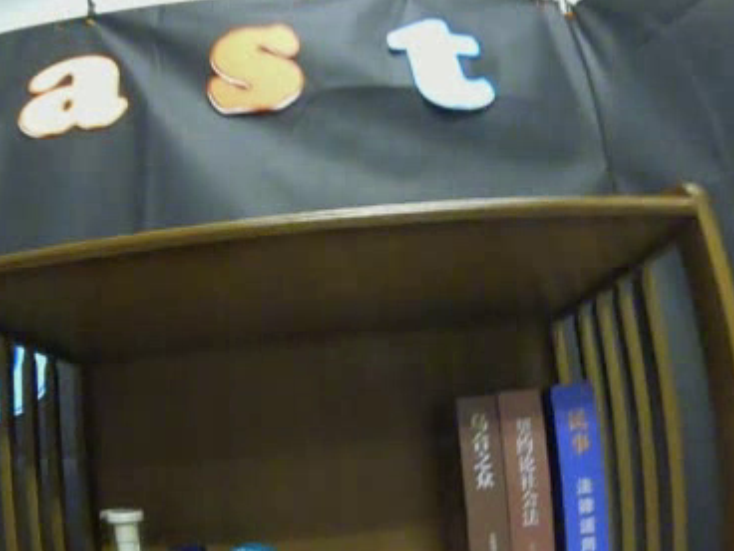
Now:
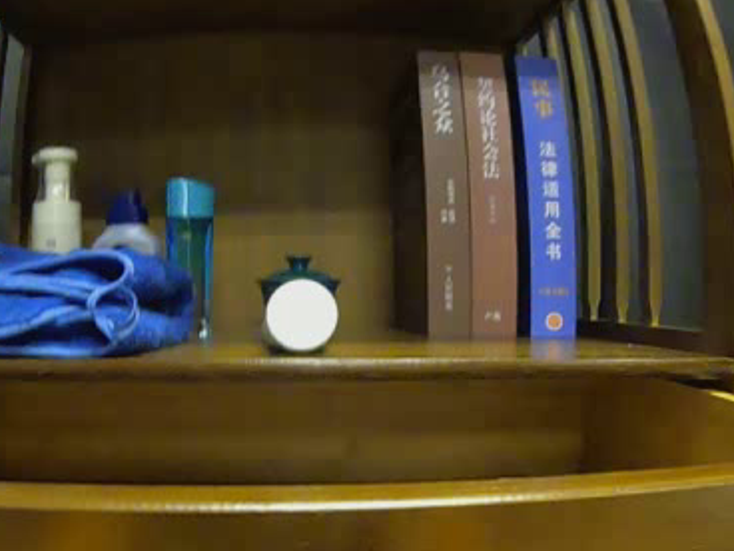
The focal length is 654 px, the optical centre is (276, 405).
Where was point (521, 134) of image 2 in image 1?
[558, 471]
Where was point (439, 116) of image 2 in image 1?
[480, 470]
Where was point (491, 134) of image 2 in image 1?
[530, 480]
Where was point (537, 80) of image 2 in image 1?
[573, 412]
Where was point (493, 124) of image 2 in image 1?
[532, 469]
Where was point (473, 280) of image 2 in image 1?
out of view
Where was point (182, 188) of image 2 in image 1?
out of view
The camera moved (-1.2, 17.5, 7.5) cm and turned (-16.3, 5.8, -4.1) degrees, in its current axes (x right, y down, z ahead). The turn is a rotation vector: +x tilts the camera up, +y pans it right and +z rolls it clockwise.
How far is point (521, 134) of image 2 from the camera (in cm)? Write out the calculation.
In image 1: (558, 471)
Lens distortion: too large to triangulate
Depth by eye ≈ 44.7 cm
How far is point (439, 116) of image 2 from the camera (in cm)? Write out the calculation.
In image 1: (480, 470)
Lens distortion: too large to triangulate
Depth by eye ≈ 45.0 cm
